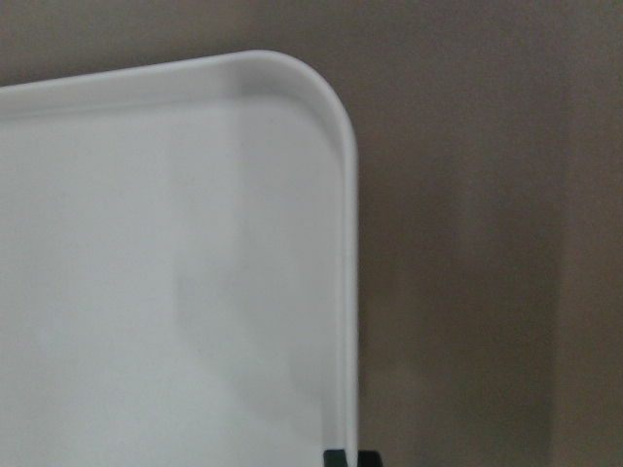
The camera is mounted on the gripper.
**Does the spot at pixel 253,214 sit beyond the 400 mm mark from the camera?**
Nope.

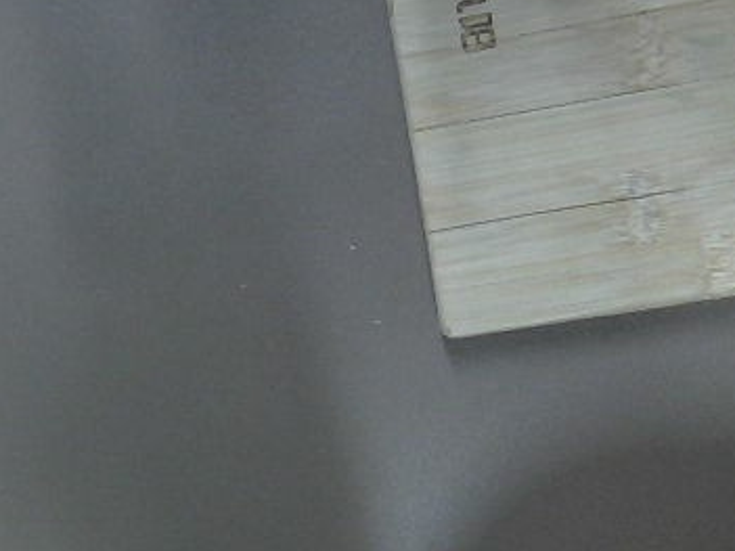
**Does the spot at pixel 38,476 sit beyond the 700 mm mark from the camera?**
Nope.

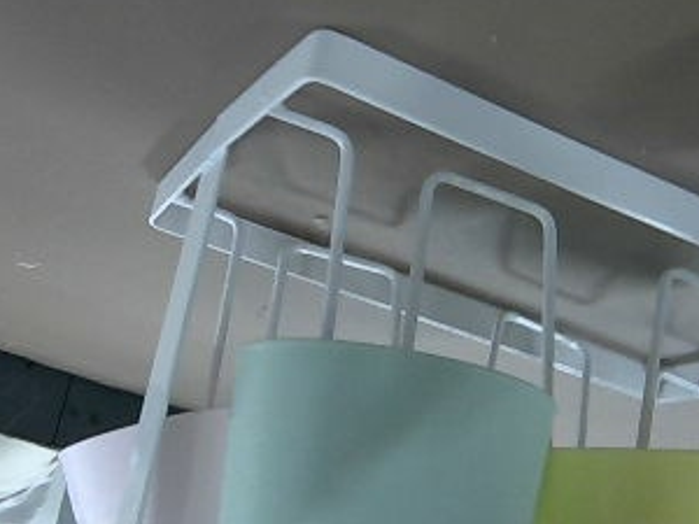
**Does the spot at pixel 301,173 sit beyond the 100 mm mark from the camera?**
Yep.

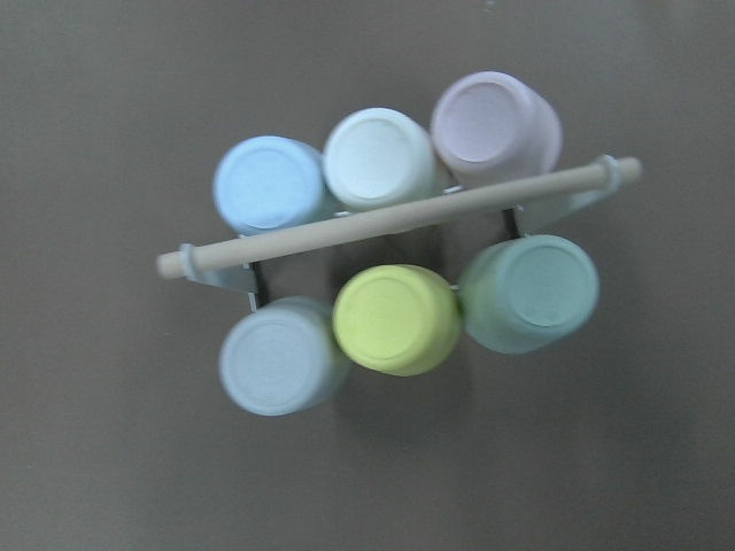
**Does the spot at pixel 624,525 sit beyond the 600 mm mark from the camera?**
Nope.

